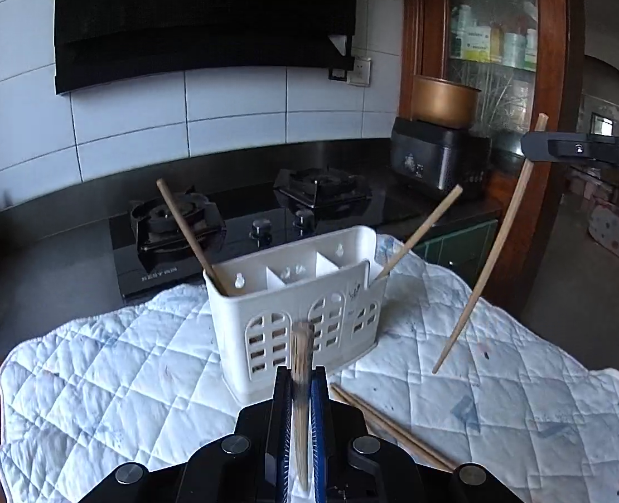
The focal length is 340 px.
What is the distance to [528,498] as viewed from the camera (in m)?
0.22

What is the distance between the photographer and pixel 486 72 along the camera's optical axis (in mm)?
1006

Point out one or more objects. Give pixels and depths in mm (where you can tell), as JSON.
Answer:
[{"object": "white slotted utensil caddy", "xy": [298, 314]}, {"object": "white quilted cloth", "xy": [103, 376], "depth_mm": 350}, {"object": "chopstick", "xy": [301, 431]}]

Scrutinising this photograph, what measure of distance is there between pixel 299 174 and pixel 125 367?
75.7 centimetres

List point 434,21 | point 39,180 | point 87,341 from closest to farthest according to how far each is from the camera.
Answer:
1. point 87,341
2. point 39,180
3. point 434,21

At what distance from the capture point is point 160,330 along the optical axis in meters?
0.43

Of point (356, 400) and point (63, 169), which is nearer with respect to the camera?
point (356, 400)

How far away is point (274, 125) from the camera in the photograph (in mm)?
1073

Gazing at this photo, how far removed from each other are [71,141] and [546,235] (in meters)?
1.60

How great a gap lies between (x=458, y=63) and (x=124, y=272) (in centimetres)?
128.9

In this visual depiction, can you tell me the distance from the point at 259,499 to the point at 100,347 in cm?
44.3

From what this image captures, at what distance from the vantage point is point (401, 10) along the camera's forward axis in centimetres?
111.0

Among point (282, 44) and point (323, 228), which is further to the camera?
point (282, 44)

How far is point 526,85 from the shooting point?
0.89 meters

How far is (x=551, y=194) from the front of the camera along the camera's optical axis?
3.115 ft

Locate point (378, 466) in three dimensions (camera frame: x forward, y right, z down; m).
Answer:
(0.062, 0.015, 0.045)

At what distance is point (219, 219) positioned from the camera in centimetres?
75.6

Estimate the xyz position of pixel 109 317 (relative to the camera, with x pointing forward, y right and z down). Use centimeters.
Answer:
(44.5, -29.9, 9.2)
